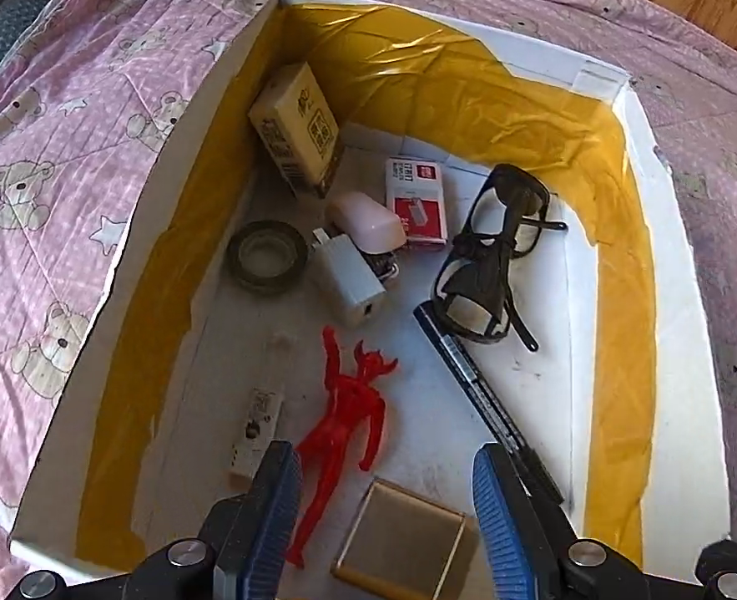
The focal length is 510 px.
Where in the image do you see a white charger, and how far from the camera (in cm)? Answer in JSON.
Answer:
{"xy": [346, 281], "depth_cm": 27.3}

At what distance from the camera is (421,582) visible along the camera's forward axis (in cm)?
21.2

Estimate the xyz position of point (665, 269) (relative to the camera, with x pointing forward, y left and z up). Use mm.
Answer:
(206, -135, 15)

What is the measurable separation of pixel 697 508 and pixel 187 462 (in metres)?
0.23

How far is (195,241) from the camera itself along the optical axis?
0.804ft

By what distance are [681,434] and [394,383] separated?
151 millimetres

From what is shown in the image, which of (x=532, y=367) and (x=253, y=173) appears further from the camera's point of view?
(x=253, y=173)

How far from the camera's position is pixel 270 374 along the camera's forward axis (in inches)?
10.53

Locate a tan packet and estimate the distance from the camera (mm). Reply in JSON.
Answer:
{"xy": [296, 129], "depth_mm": 287}

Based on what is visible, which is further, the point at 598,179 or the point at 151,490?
the point at 598,179

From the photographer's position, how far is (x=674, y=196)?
20.4 cm

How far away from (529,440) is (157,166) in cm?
23.0

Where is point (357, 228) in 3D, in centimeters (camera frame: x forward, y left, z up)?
(27.8, 0.6, 3.9)

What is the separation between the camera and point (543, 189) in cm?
33.7

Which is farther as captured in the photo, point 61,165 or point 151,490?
point 61,165

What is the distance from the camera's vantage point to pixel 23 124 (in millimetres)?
341

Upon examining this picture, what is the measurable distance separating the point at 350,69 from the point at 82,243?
20.5 centimetres

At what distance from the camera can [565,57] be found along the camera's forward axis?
0.27 meters

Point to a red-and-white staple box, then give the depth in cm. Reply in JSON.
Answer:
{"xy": [416, 201], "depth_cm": 32.4}

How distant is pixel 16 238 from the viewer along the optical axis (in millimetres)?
287

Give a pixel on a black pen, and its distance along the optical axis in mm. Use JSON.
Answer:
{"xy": [482, 392], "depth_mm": 269}

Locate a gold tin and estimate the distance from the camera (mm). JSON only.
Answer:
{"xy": [401, 546], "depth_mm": 220}
